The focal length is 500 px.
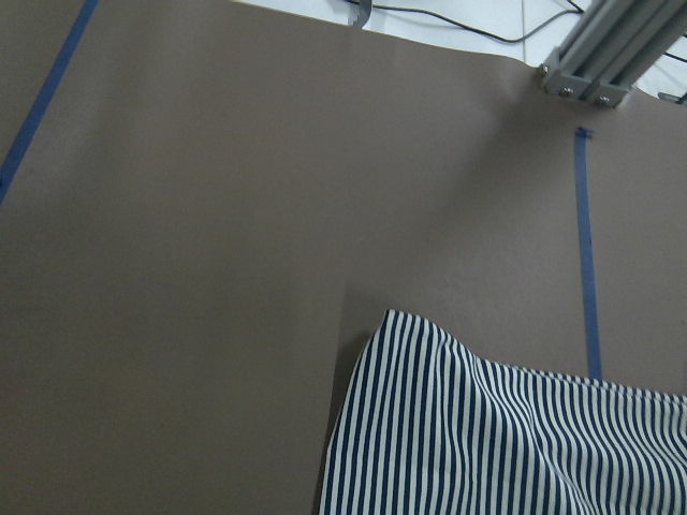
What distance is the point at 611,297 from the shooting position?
354mm

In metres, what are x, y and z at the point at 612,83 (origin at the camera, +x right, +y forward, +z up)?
(0.217, 0.402, 0.143)

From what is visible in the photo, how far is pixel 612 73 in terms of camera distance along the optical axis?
39.1 cm

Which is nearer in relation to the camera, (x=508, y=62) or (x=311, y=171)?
(x=311, y=171)

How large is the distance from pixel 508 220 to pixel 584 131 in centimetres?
12.0

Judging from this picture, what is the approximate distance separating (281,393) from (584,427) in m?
0.189

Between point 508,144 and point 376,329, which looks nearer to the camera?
point 376,329

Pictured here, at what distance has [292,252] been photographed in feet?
1.076

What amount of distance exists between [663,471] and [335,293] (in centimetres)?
22.6

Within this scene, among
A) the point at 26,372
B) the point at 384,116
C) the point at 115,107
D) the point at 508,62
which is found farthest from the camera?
the point at 508,62

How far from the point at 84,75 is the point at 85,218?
0.377ft

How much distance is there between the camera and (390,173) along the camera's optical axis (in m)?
0.364

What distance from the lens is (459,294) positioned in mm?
336

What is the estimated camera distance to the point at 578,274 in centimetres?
35.7

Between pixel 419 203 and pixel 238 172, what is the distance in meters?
0.129

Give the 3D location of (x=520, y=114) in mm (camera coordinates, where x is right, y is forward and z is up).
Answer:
(143, 407, 119)

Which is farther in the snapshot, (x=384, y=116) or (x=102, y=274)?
(x=384, y=116)

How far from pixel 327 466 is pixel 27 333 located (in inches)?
7.32

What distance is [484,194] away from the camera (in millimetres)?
371

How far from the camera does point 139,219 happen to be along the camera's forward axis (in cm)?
32.0

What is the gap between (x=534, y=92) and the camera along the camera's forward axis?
418 mm

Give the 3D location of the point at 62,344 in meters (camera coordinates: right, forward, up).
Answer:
(-0.160, 0.283, -0.048)

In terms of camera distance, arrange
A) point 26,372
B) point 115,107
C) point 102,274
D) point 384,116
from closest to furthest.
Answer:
1. point 26,372
2. point 102,274
3. point 115,107
4. point 384,116
